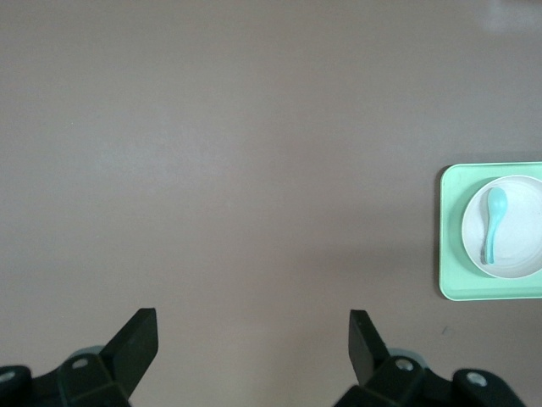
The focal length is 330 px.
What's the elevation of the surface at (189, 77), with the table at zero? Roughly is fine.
approximately 0 millimetres
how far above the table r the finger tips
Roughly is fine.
approximately 470 millimetres
